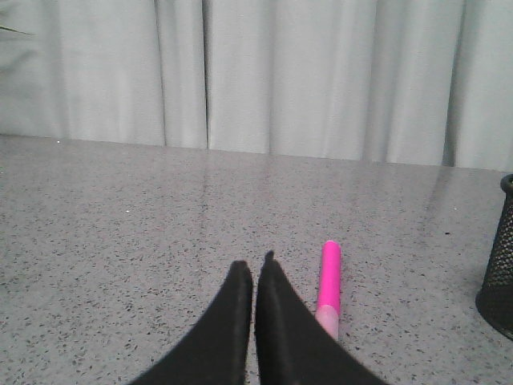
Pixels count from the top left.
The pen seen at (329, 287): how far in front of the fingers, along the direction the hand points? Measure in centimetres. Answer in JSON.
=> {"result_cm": 13.9}
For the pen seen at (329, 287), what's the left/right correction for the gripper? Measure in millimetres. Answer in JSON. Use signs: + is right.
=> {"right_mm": 54}
